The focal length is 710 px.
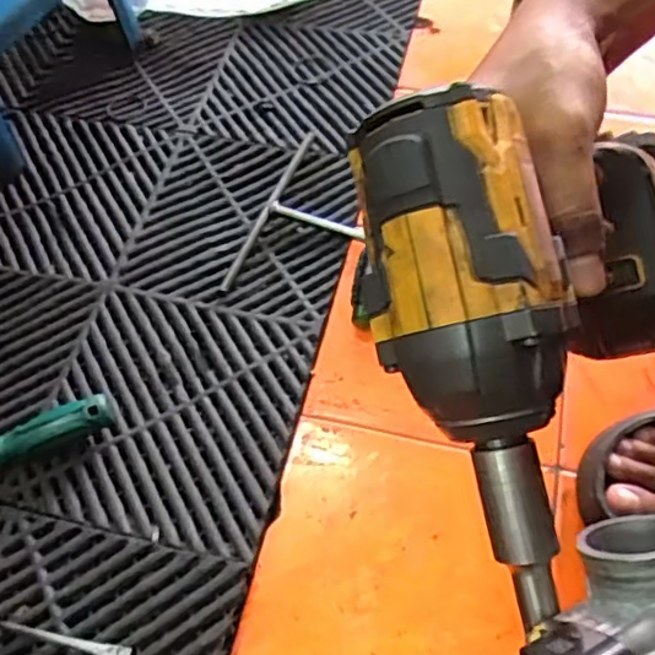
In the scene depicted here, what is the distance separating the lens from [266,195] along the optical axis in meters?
0.700

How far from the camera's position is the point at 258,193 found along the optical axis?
0.703 meters

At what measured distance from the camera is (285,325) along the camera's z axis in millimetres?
613

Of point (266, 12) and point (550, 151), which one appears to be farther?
point (266, 12)

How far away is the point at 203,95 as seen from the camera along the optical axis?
78.3 cm

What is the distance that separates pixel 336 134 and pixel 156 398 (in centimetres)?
33.3

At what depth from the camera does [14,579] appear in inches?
20.05

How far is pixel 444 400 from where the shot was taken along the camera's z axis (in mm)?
222

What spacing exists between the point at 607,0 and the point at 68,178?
1.909 feet

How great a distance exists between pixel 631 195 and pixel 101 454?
1.391 feet

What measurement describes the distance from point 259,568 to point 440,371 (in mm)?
336

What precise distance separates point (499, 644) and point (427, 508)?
0.100 metres

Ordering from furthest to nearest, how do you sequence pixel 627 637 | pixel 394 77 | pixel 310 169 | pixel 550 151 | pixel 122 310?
pixel 394 77 → pixel 310 169 → pixel 122 310 → pixel 550 151 → pixel 627 637

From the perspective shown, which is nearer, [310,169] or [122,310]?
[122,310]

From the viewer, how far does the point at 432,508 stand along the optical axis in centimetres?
53.0

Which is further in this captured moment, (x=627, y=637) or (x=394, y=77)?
(x=394, y=77)

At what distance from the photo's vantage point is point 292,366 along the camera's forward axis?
23.35 inches

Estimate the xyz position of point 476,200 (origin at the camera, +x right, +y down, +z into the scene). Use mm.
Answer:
(46, -39, 217)

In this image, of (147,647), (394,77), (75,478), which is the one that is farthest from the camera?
(394,77)

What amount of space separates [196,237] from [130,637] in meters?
0.353

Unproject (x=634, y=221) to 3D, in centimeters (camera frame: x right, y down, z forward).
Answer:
(14.7, -5.1, 34.2)

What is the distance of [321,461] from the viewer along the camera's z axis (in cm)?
54.9

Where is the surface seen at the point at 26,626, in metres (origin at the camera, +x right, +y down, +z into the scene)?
(-0.208, 0.205, 0.492)
